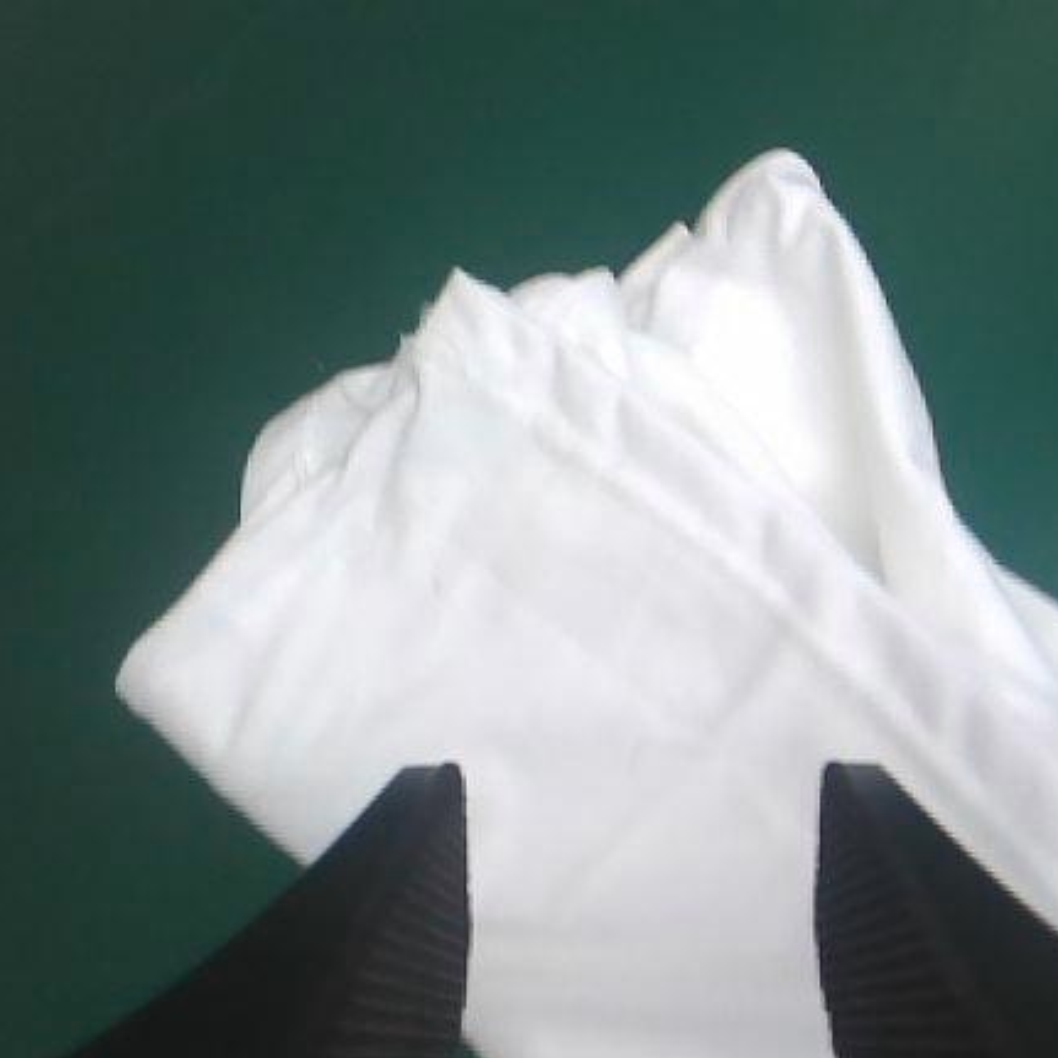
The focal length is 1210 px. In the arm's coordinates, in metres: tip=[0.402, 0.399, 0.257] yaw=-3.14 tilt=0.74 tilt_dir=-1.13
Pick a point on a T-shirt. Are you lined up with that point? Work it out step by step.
T-shirt: at (671, 664)
Spot straight below the gripper: (885, 887)
Offset right in the image ~ -0.049 m
Offset up in the image ~ 0.051 m
Image right, in the arm's axes = (cos(yaw), sin(yaw)) = (cos(-3.14), sin(-3.14)) = (-1.000, -0.002)
Image up, in the arm's axes = (-sin(yaw), cos(yaw)) = (0.002, -1.000)
Move = offset right * image right + offset up * image up = -0.049 * (-1.000, -0.002) + 0.051 * (0.002, -1.000) = (0.049, -0.051) m
Goal = tip + move = (0.402, 0.399) + (0.049, -0.051) = (0.451, 0.348) m
Distance to move = sqrt(0.049**2 + (-0.051)**2) = 0.071 m
Lined up (within 0.02 m)? 0.071 >= 0.02, so no
